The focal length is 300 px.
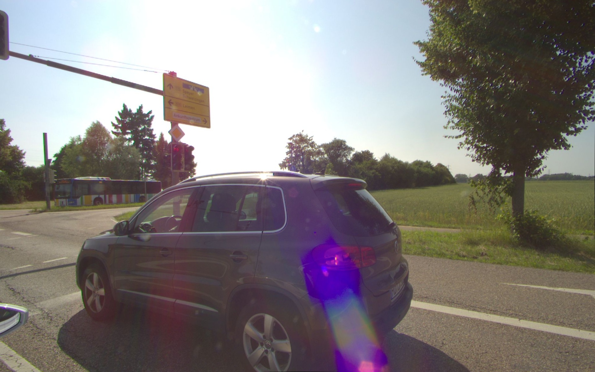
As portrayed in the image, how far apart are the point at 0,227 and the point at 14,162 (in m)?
36.2

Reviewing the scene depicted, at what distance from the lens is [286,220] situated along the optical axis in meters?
2.42

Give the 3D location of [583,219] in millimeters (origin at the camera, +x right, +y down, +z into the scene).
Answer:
(11000, 1044, 11696)

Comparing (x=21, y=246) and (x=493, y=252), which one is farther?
(x=21, y=246)

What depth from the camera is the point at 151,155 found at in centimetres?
6200

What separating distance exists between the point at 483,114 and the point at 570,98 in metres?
1.73

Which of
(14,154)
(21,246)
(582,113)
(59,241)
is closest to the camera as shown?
(582,113)

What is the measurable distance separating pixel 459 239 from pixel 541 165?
2.68 m

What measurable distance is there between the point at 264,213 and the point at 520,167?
27.2ft

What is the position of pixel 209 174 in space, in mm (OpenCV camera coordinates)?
(-889, -163, 3056)

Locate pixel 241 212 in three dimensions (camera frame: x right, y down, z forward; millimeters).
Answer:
(-489, 170, 2651)

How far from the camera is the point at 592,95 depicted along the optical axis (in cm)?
707

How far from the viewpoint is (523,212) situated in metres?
8.03

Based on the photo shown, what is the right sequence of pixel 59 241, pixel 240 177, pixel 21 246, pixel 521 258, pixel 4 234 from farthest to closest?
pixel 4 234
pixel 59 241
pixel 21 246
pixel 521 258
pixel 240 177

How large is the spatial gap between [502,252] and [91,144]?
4861 centimetres

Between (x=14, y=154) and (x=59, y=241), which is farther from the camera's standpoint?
(x=14, y=154)

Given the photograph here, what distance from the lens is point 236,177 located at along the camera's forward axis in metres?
2.95

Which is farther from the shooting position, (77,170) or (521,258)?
(77,170)

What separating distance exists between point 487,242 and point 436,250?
1.78 m

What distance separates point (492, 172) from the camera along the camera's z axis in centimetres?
853

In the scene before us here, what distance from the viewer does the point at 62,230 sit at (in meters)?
12.1

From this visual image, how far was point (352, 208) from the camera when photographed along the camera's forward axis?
8.11ft

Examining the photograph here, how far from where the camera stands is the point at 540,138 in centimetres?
745
